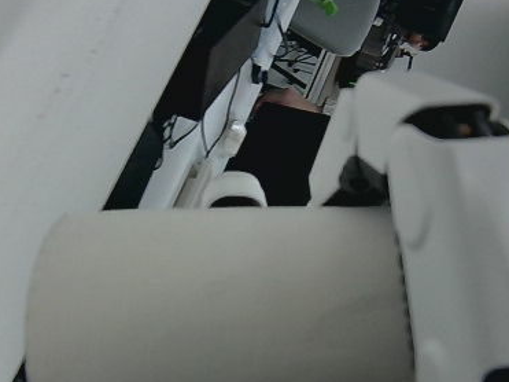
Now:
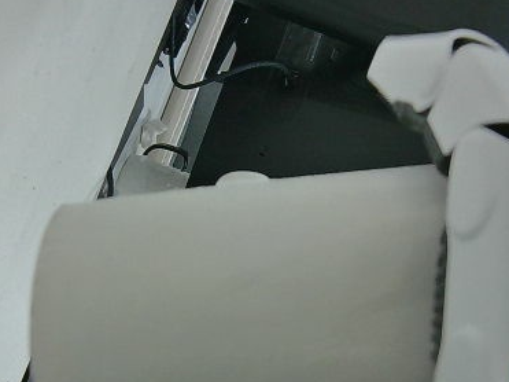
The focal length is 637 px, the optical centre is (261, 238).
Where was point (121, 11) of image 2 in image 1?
out of view
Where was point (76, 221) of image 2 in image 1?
moved
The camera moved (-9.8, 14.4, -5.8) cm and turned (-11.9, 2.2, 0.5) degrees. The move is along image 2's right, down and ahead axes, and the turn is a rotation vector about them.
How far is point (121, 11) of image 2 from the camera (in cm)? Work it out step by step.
Same point in image 1: out of view, so can't triangulate
Depth by eye: about 37.9 cm
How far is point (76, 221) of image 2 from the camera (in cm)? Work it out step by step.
Same point in image 1: it moved, so can't triangulate
Depth by eye: about 12.1 cm
